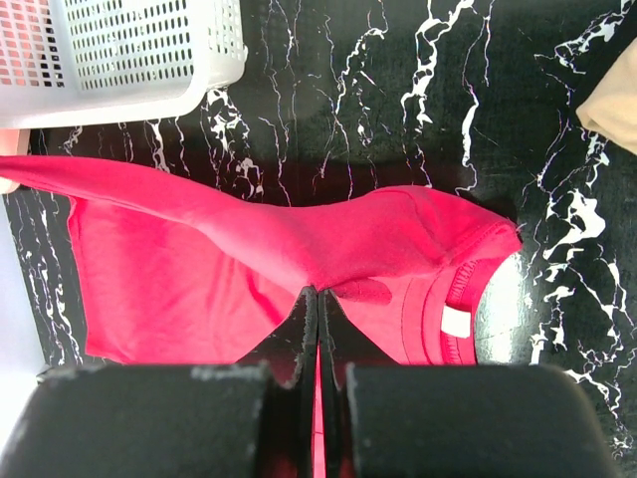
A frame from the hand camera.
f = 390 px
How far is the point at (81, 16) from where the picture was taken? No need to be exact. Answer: Roughly 47 centimeters.
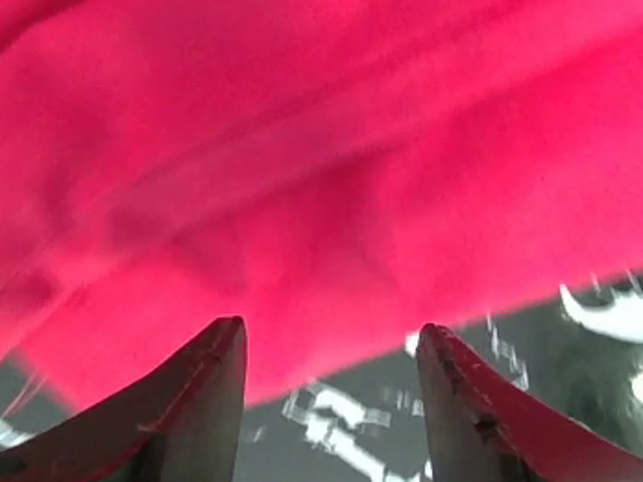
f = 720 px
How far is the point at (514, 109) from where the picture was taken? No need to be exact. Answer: Roughly 12 centimeters.
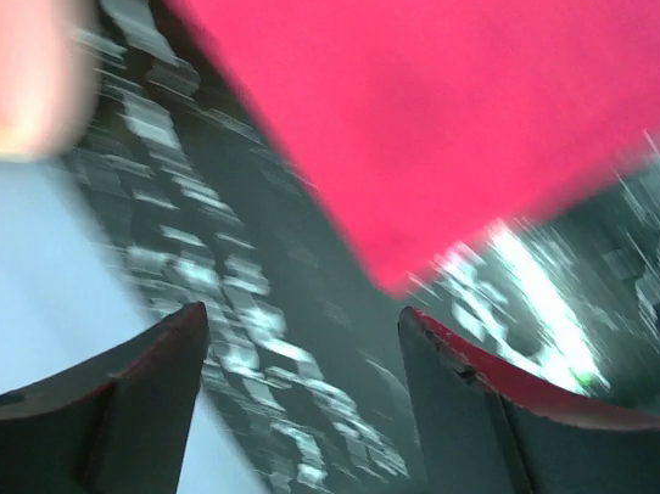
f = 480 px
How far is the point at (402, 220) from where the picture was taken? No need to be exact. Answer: Roughly 28 centimeters.
